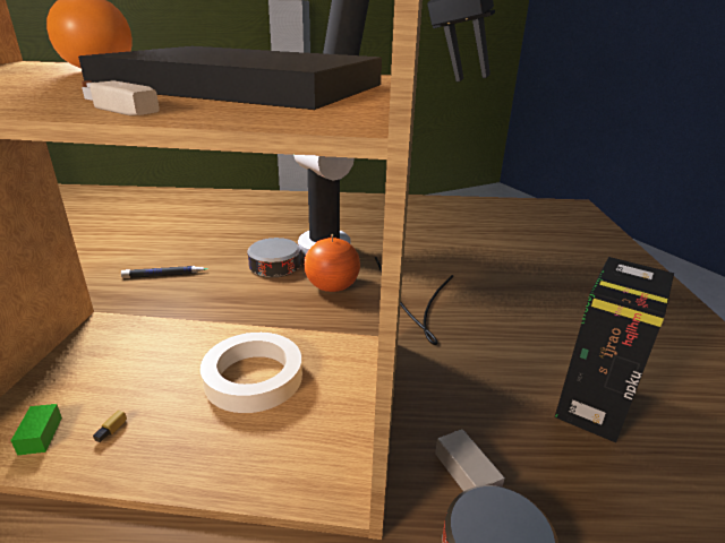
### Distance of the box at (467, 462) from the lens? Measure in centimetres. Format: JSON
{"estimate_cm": 44.1}

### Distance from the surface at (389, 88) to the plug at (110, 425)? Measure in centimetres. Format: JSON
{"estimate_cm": 40.5}

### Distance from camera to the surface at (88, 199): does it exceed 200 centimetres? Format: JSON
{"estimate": false}

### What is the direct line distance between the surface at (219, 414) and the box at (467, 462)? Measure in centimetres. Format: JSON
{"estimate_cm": 25.1}

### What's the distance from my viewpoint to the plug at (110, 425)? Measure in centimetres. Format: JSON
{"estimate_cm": 46.9}

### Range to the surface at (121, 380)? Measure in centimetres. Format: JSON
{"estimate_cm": 54.2}

